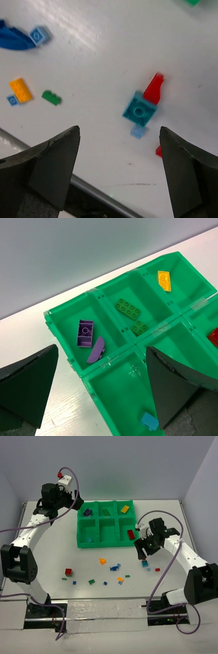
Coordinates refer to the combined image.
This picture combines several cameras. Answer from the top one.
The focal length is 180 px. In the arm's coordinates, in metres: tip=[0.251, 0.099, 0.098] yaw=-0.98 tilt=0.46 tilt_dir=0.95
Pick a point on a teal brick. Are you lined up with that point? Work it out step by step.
Teal brick: pixel (139, 109)
Spot straight below the gripper: (131, 99)
Error right in the image ≈ 0.011 m
Error up in the image ≈ -0.013 m
Image right, in the arm's axes = (cos(yaw), sin(yaw)) = (cos(-0.98), sin(-0.98)) = (0.557, -0.830)
Image up, in the arm's axes = (-sin(yaw), cos(yaw)) = (0.830, 0.557)
Move = error right × image right + error up × image up = 0.011 × (0.557, -0.830) + (-0.013) × (0.830, 0.557) = (-0.005, -0.016) m
New position = tip + move = (0.251, 0.099) + (-0.005, -0.016) = (0.246, 0.083) m
Distance to move = √((-0.005)² + (-0.016)²) = 0.017 m
Lined up (within 0.02 m)? 0.017 < 0.02, so yes
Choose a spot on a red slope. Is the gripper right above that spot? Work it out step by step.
Red slope: pixel (154, 87)
Spot straight below the gripper: (131, 99)
Error right in the image ≈ 0.025 m
Error up in the image ≈ 0.014 m
Image right, in the arm's axes = (cos(yaw), sin(yaw)) = (cos(-0.98), sin(-0.98)) = (0.557, -0.830)
Image up, in the arm's axes = (-sin(yaw), cos(yaw)) = (0.830, 0.557)
Move = error right × image right + error up × image up = 0.025 × (0.557, -0.830) + 0.014 × (0.830, 0.557) = (0.026, -0.013) m
New position = tip + move = (0.251, 0.099) + (0.026, -0.013) = (0.277, 0.086) m
Distance to move = √(0.026² + (-0.013)²) = 0.029 m
Lined up (within 0.02 m)? 0.029 ≥ 0.02, so no
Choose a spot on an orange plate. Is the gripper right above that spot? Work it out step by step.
Orange plate: pixel (20, 89)
Spot straight below the gripper: (131, 99)
Error right in the image ≈ -0.156 m
Error up in the image ≈ 0.000 m
Image right, in the arm's axes = (cos(yaw), sin(yaw)) = (cos(-0.98), sin(-0.98)) = (0.557, -0.830)
Image up, in the arm's axes = (-sin(yaw), cos(yaw)) = (0.830, 0.557)
Move = error right × image right + error up × image up = -0.156 × (0.557, -0.830) + 0.000 × (0.830, 0.557) = (-0.087, 0.129) m
New position = tip + move = (0.251, 0.099) + (-0.087, 0.129) = (0.164, 0.228) m
Distance to move = √((-0.087)² + 0.129²) = 0.156 m
Lined up (within 0.02 m)? 0.156 ≥ 0.02, so no
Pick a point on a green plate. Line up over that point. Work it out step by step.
Green plate: pixel (51, 97)
Spot straight below the gripper: (131, 99)
Error right in the image ≈ -0.113 m
Error up in the image ≈ -0.011 m
Image right, in the arm's axes = (cos(yaw), sin(yaw)) = (cos(-0.98), sin(-0.98)) = (0.557, -0.830)
Image up, in the arm's axes = (-sin(yaw), cos(yaw)) = (0.830, 0.557)
Move = error right × image right + error up × image up = -0.113 × (0.557, -0.830) + (-0.011) × (0.830, 0.557) = (-0.072, 0.088) m
New position = tip + move = (0.251, 0.099) + (-0.072, 0.088) = (0.179, 0.187) m
Distance to move = √((-0.072)² + 0.088²) = 0.114 m
Lined up before the move (within 0.02 m)? 0.114 ≥ 0.02, so no
